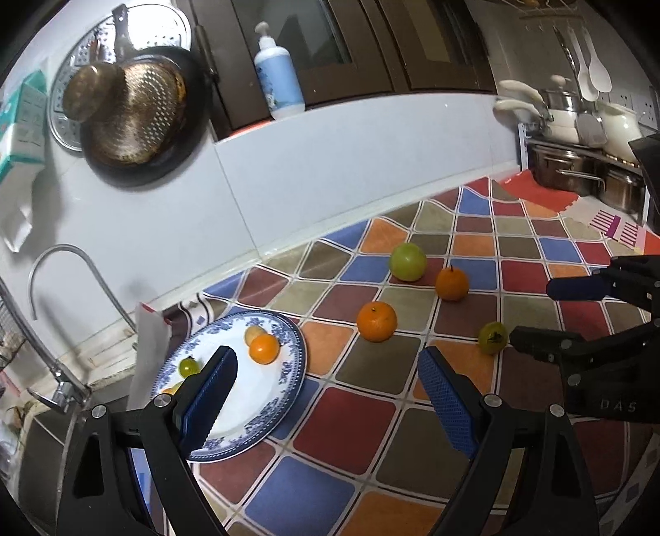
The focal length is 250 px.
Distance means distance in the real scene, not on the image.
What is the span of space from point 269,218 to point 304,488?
368 mm

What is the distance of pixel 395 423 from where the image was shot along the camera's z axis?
176 mm

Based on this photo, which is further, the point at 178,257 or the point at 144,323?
the point at 178,257

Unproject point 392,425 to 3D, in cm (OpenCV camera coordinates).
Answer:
(5.3, 11.7, 17.4)

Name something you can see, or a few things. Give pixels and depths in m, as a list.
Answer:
- diamond-patterned counter cover [341, 416]: 0.196 m
- small yellow-green fruit [492, 339]: 0.184 m
- blue-and-white plate [284, 396]: 0.215 m
- loose orange [377, 321]: 0.242 m
- white pump bottle [276, 79]: 0.299 m
- pale round fruit [254, 335]: 0.284 m

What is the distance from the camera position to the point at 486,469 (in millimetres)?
39

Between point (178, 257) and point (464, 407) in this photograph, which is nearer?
point (464, 407)

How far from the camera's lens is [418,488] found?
0.124m

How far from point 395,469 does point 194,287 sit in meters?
0.393

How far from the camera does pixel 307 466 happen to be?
16.2 cm

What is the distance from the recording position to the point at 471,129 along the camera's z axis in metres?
0.431

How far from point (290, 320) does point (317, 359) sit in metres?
0.084

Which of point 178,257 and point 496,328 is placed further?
point 178,257

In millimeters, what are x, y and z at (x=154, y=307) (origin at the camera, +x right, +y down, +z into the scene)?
(-309, 50, 378)

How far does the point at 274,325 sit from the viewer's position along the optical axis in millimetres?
308

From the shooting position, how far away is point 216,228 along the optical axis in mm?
373

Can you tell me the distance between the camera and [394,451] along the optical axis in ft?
0.510

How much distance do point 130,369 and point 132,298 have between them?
13.3 centimetres
